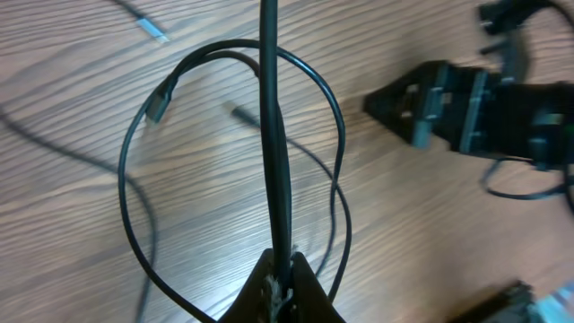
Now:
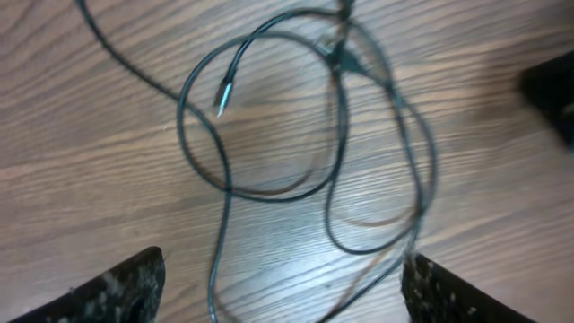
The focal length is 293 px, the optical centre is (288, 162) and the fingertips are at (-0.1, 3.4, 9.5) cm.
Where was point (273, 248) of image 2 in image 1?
[180, 290]
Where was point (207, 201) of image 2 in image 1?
[106, 257]
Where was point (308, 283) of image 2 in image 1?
[215, 316]
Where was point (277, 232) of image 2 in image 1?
[181, 274]
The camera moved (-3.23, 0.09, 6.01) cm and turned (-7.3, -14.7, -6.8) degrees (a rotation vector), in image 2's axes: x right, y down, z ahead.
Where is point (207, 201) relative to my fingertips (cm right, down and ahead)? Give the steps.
In image 1: (106, 257)
Lens distortion: small, but the shift is too small to rely on once the turn is undone
Depth ≈ 27.6 cm
Right of the camera = (x - centre x) · depth / focal length = (207 - 288) · 27.6 / 293 = -7.6 cm
Down from the camera = (y - centre y) · depth / focal length = (201 - 162) · 27.6 / 293 = 3.7 cm
Offset = (right, down, depth) - fingertips = (-7.6, 3.7, 27.6) - (-0.1, 3.4, 9.5) = (-7.5, 0.3, 18.1) cm
Is that point where the fingertips would close? no
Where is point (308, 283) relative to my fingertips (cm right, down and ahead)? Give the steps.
In image 1: (215, 316)
Lens distortion: small
Corrected for the turn = (215, 316) rotated by (7.3, 14.7, 6.8) degrees = (279, 262)
Parallax in x = 279 - 308 = -29 px
Pixels from centre = 279 - 288 = -9 px
Depth = (focal length · move right - pixels from centre · move ahead) / parallax = (293 · (-3.23) - (-9) · 6.01) / (-29) = (-946.39 - (-54.09)) / (-29) = -892.3 / (-29) = 30.8 cm
Right of the camera = (x - centre x) · depth / focal length = (308 - 288) · 30.8 / 293 = 2.1 cm
Down from the camera = (y - centre y) · depth / focal length = (283 - 162) · 30.8 / 293 = 12.7 cm
Offset = (right, down, depth) - fingertips = (2.1, 12.7, 30.8) - (-0.1, 3.4, 9.5) = (2.2, 9.3, 21.3) cm
Is that point where the fingertips would close? no
